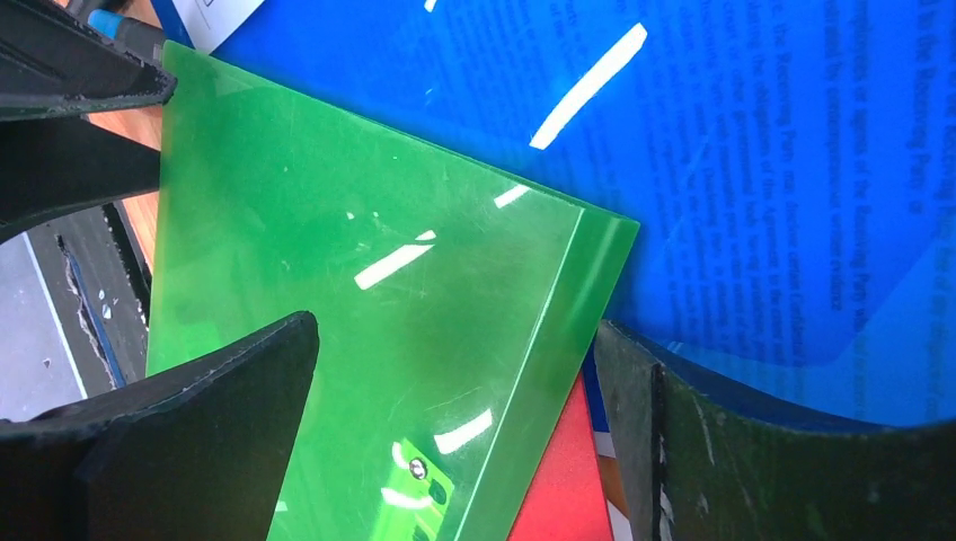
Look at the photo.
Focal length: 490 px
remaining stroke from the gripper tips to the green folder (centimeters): 1.7
